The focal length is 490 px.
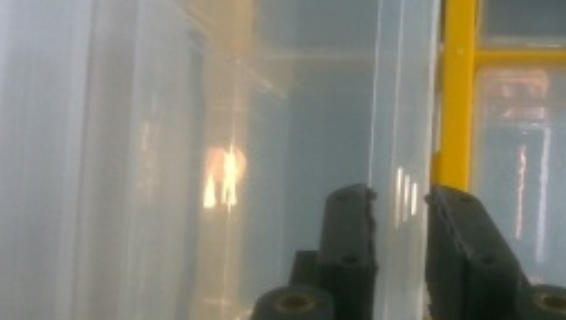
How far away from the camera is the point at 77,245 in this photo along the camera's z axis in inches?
6.34

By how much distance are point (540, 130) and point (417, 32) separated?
0.383ft

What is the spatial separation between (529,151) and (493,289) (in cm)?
13.8

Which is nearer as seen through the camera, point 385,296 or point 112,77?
point 385,296

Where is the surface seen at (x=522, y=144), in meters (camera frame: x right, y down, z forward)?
(0.096, -0.007, 0.184)

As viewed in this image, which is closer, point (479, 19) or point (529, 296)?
point (529, 296)

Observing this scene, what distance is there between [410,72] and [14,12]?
106 mm

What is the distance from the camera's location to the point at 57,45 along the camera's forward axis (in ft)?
0.500

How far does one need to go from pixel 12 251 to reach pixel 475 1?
0.178 meters

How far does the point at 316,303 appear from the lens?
0.068 metres

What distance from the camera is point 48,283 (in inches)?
5.90

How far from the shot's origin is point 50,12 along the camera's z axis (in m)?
0.150

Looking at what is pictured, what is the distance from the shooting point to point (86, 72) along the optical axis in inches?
6.45

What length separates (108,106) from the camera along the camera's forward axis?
17.3 centimetres

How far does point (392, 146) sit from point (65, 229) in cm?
10.9

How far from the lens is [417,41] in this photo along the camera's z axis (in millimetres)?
95

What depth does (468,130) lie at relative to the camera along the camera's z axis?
18.4 centimetres

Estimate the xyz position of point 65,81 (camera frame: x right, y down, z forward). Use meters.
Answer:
(-0.063, -0.023, 0.156)

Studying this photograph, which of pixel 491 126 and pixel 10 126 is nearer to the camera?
pixel 10 126

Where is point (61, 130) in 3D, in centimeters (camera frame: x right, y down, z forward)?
(-6.4, -0.8, 15.4)

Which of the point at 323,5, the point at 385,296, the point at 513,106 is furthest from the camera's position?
the point at 513,106

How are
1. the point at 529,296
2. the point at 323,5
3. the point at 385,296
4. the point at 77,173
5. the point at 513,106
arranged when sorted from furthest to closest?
the point at 513,106 → the point at 77,173 → the point at 323,5 → the point at 385,296 → the point at 529,296

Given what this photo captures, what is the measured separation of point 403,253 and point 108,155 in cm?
11.7
